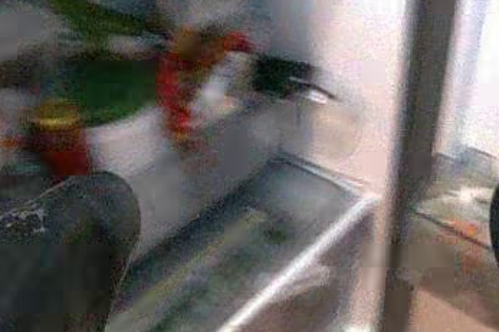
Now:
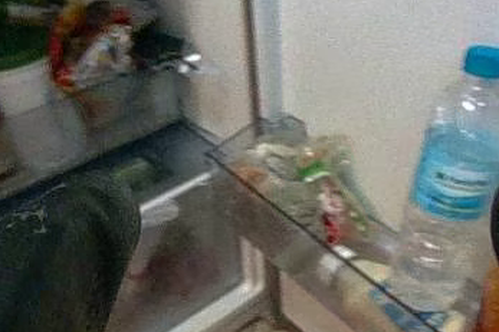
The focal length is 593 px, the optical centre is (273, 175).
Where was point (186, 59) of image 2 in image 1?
[318, 87]
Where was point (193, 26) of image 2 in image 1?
[325, 47]
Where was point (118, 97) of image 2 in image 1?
[234, 139]
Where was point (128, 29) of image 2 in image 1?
[246, 56]
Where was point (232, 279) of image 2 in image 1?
[340, 327]
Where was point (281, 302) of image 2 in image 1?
out of view
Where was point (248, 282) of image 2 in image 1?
[354, 328]
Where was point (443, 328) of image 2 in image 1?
out of view
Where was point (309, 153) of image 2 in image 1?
out of view
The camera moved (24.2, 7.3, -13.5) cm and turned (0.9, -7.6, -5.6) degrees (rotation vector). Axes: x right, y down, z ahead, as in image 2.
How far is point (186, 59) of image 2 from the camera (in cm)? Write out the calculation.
Same point in image 1: (318, 87)
Lens distortion: small
With the camera's turn undone = (318, 87) rotated by (-0.9, 7.6, 5.6) degrees = (406, 104)
Shift in x = 406 - 186 = 220 px
Pixels from centre = 406 - 273 = 133 px
Depth = (focal length · move right - pixels from centre · move ahead) / shift = (593 · 24.2 - 133 · (-13.5)) / 220 = (14350.6 - (-1795.5)) / 220 = 16146.1 / 220 = 73.4 cm
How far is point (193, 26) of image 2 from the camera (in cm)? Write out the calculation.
Same point in image 1: (325, 47)
Lens distortion: small
With the camera's turn undone = (325, 47) rotated by (-0.9, 7.6, 5.6) degrees = (417, 64)
Shift in x = 417 - 193 = 224 px
Pixels from centre = 417 - 273 = 144 px
Depth = (focal length · move right - pixels from centre · move ahead) / shift = (593 · 24.2 - 144 · (-13.5)) / 224 = (14350.6 - (-1944)) / 224 = 16294.6 / 224 = 72.7 cm
